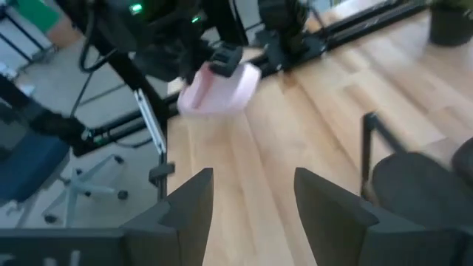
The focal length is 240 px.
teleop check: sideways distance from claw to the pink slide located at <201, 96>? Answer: Something like 7.2 centimeters left.
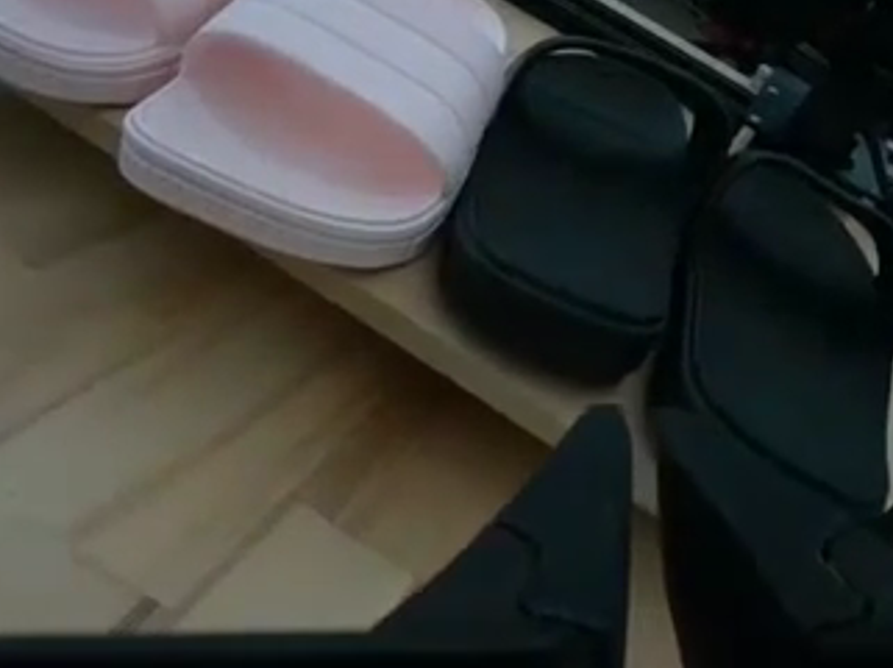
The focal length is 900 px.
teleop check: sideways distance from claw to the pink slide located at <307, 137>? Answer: Something like 9.3 centimeters left.
